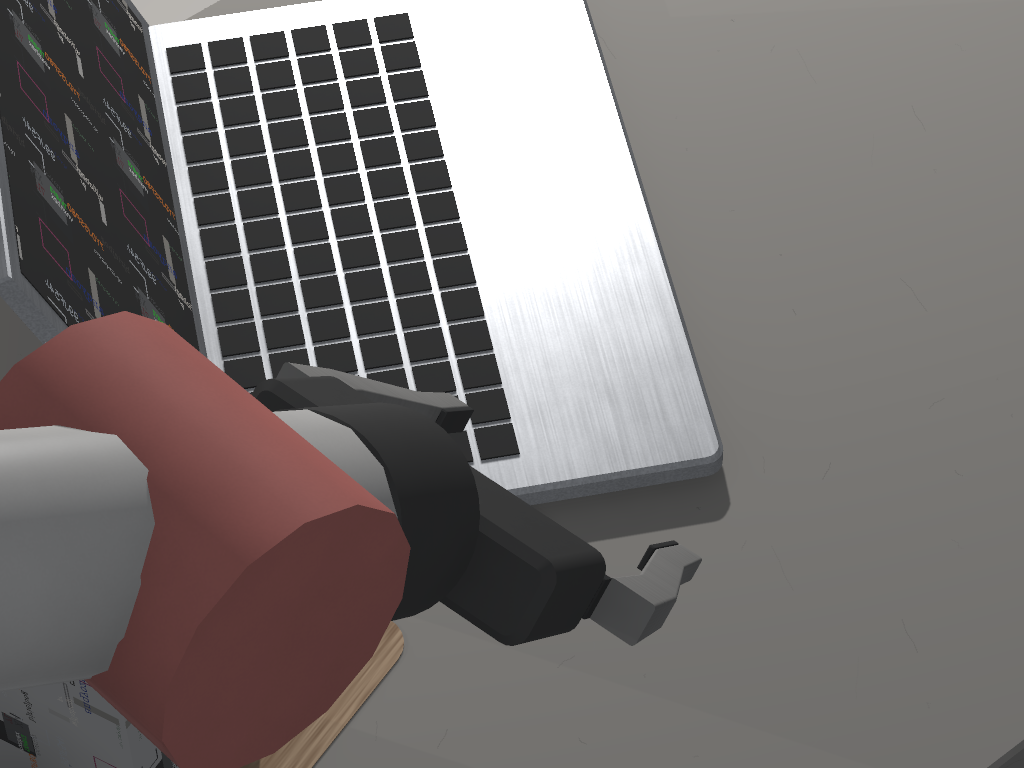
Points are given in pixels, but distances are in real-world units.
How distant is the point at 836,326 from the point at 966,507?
10.8 centimetres

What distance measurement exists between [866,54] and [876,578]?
297 millimetres

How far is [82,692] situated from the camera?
3.746 ft

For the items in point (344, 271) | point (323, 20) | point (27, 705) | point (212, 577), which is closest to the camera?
point (212, 577)

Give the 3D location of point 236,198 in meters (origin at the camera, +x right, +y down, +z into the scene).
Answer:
(-0.119, -0.080, 1.419)

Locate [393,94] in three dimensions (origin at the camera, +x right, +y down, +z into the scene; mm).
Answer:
(-53, -129, 1457)

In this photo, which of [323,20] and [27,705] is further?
[323,20]

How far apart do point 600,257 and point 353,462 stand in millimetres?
496

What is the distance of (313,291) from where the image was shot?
138.2 centimetres

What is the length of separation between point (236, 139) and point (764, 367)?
258 mm

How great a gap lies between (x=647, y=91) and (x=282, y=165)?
17.1 centimetres

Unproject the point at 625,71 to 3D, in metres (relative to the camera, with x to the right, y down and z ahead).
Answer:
(0.051, -0.142, 1.483)

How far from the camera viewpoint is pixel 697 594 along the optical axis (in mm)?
1293

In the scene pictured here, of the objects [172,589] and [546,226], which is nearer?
[172,589]

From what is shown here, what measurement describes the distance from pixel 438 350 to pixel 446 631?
0.134 meters

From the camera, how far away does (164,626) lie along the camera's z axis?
2.681ft

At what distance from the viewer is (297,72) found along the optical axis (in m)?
1.468

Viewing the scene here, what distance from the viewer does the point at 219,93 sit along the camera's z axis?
145.9 cm

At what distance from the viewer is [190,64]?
57.91 inches

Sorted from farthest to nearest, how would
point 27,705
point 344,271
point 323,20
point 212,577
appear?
point 323,20
point 344,271
point 27,705
point 212,577

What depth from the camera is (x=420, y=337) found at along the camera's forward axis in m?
1.364

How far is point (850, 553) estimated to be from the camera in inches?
51.38
